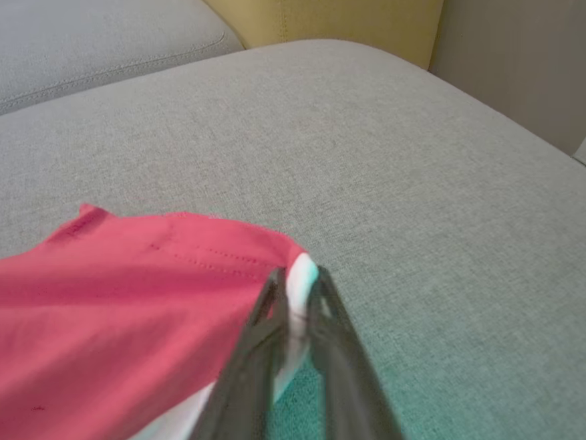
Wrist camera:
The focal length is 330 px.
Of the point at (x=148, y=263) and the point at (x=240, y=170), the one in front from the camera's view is the point at (x=148, y=263).
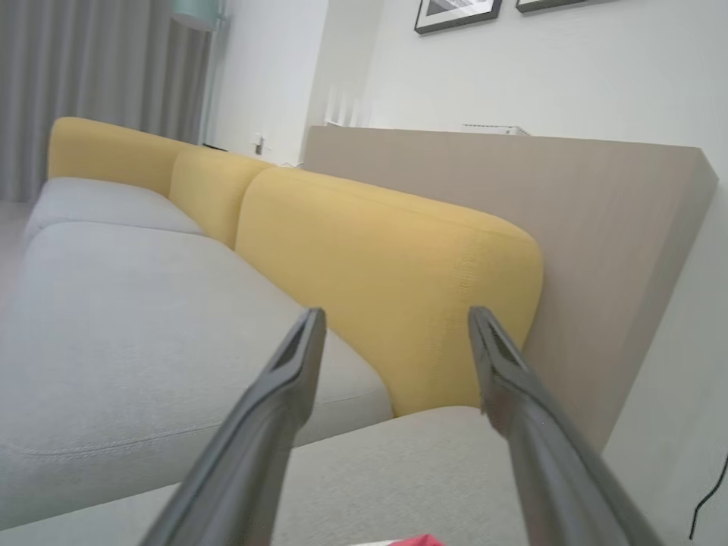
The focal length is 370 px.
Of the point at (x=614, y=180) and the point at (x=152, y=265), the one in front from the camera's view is the point at (x=614, y=180).
